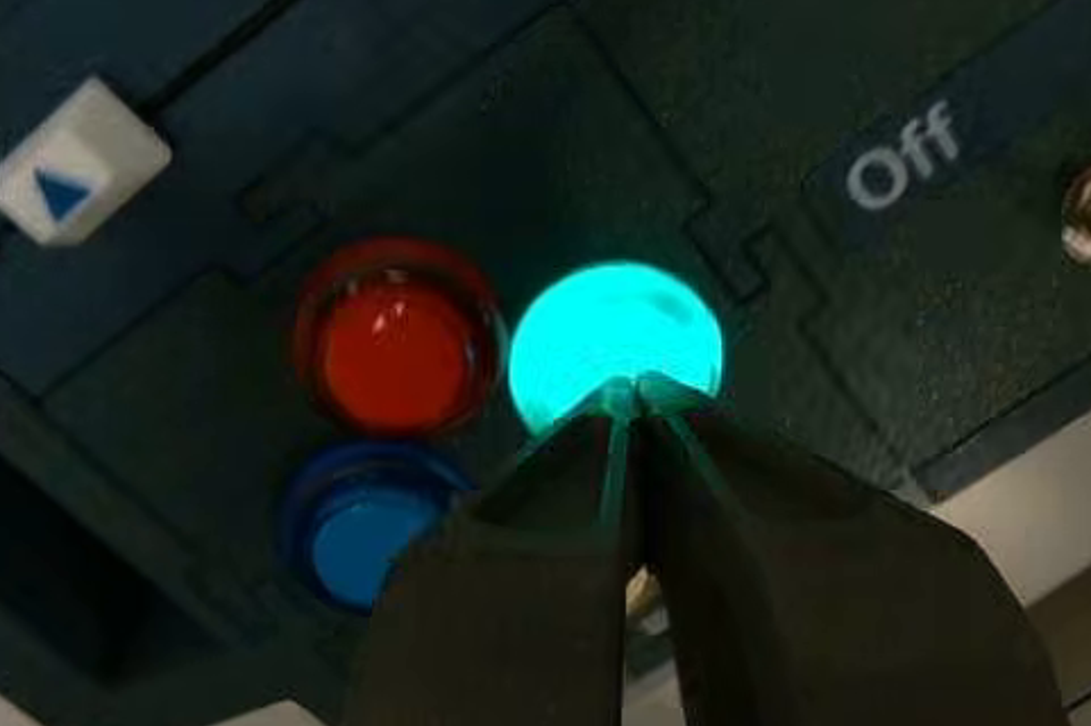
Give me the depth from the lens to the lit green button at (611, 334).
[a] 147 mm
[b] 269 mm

a

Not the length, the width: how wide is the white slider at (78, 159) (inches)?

0.6 in

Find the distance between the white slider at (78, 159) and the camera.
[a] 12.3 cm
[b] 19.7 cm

a

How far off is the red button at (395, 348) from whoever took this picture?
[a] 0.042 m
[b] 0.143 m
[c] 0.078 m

b

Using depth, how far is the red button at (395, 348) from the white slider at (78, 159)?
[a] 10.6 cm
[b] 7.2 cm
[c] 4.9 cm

c

